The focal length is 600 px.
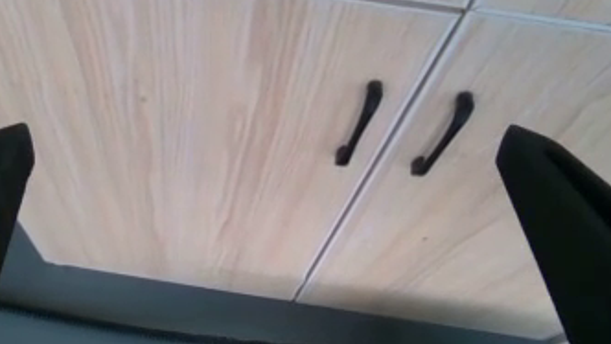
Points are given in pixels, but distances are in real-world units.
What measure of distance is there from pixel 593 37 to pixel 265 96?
0.236m

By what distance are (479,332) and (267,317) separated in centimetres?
35.6

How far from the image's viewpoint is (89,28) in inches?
17.53

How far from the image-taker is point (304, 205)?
2.263ft

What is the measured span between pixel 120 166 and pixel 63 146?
0.208ft

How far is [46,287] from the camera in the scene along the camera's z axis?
987mm

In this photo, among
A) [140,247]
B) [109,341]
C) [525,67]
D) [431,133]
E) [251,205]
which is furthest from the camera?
[109,341]

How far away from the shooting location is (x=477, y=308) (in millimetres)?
960

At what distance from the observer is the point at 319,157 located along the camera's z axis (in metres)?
0.593

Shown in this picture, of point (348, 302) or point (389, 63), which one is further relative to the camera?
point (348, 302)

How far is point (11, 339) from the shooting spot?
94.6 cm

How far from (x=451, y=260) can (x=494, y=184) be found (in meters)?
0.203

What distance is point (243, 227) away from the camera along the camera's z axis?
75.9 centimetres

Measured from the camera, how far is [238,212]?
2.362 ft

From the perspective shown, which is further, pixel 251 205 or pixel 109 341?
pixel 109 341

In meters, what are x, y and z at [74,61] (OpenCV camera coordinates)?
(-0.190, -0.091, 0.484)

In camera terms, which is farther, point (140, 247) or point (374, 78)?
point (140, 247)

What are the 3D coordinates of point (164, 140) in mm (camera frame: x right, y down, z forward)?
(-138, -30, 585)

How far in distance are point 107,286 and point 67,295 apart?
0.224 feet

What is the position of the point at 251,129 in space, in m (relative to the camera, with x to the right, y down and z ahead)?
(-0.051, -0.038, 0.557)

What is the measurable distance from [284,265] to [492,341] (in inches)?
17.25

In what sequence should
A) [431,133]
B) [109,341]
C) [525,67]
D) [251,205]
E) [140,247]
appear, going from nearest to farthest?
1. [525,67]
2. [431,133]
3. [251,205]
4. [140,247]
5. [109,341]

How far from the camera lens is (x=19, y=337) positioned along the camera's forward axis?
95.0 cm
